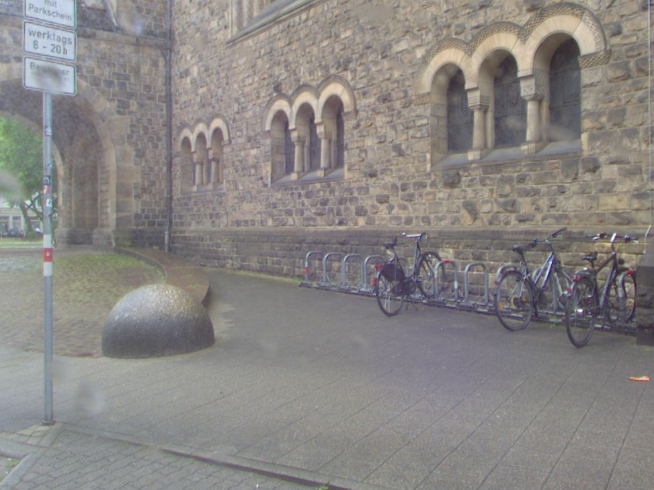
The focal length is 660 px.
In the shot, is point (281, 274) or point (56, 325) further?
point (281, 274)

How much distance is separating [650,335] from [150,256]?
12.8 meters

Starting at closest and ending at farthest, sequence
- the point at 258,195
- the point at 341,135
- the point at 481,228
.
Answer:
1. the point at 481,228
2. the point at 341,135
3. the point at 258,195

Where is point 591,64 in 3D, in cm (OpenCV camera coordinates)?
(351, -231, 871)

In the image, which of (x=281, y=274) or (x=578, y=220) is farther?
(x=281, y=274)

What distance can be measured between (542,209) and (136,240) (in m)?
13.5

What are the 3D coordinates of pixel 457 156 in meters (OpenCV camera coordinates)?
(2.21, -1.46, 11.20)

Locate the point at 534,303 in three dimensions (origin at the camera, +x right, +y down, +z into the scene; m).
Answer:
(2.57, 0.69, 8.28)

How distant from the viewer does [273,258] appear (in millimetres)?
15272

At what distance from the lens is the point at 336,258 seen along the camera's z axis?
1325 centimetres

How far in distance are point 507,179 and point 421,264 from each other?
1.77 m

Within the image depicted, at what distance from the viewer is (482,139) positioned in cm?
1049

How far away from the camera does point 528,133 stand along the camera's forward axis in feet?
31.7

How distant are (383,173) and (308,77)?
330cm

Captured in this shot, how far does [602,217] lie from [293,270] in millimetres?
7376

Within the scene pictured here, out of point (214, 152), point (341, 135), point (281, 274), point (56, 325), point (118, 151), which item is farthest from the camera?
point (118, 151)

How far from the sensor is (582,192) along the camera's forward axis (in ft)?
29.1

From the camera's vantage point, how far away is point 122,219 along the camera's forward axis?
19528 mm

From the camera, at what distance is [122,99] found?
19.5m

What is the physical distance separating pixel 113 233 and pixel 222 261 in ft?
13.5

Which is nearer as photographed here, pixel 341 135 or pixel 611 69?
pixel 611 69

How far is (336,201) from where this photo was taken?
43.9 feet

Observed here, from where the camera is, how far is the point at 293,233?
1458cm
